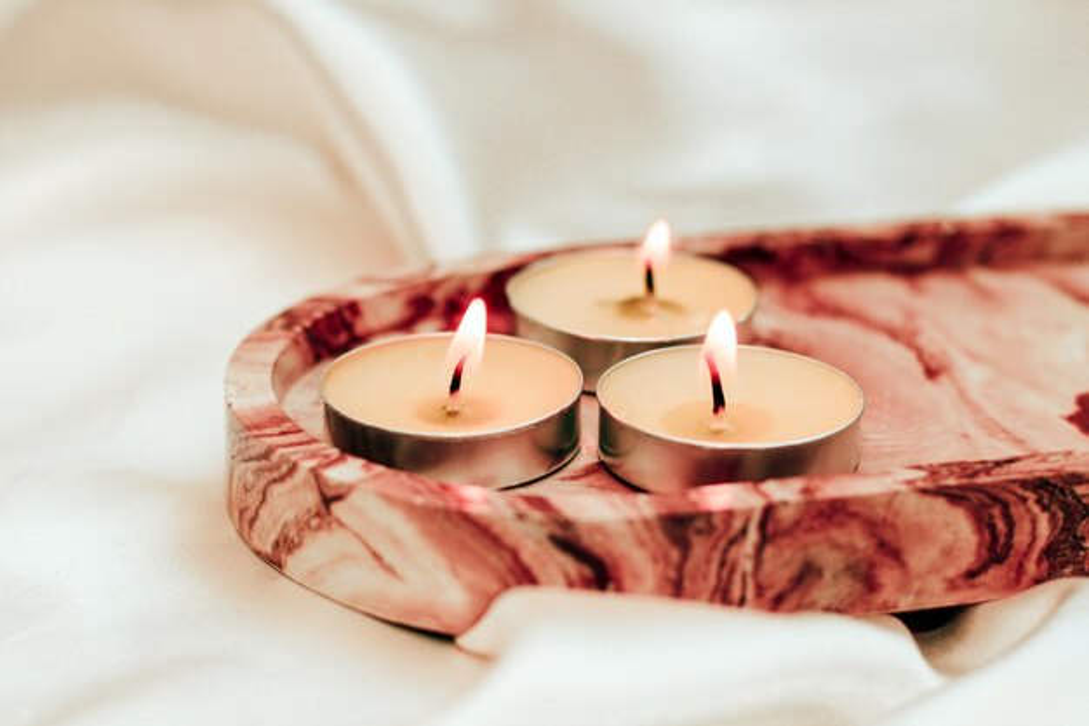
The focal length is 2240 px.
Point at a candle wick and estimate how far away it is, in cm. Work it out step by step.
Location: (717, 397)
Edges: (708, 352), (719, 432)
Size in the image = sqrt((719 - 708)^2 + (432 - 352)^2) = 81 px
Real size: about 1.2 cm
Distance from the camera = focal length * real size / size in the image = 2240 * 1.2 / 81 = 33.2 cm
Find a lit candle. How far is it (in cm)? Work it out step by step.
Location: (726, 413)
Edges: (601, 416), (861, 413)
Size in the image = sqrt((861 - 601)^2 + (416 - 413)^2) = 260 px
Real size: about 3.8 cm
Distance from the camera = focal length * real size / size in the image = 2240 * 3.8 / 260 = 32.7 cm
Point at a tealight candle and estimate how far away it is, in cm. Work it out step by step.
Location: (458, 404)
Edges: (322, 394), (576, 411)
Size in the image = sqrt((576 - 322)^2 + (411 - 394)^2) = 255 px
Real size: about 3.8 cm
Distance from the camera = focal length * real size / size in the image = 2240 * 3.8 / 255 = 33.4 cm
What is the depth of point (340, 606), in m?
0.315
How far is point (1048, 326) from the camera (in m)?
0.381
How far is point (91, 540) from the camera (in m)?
0.334
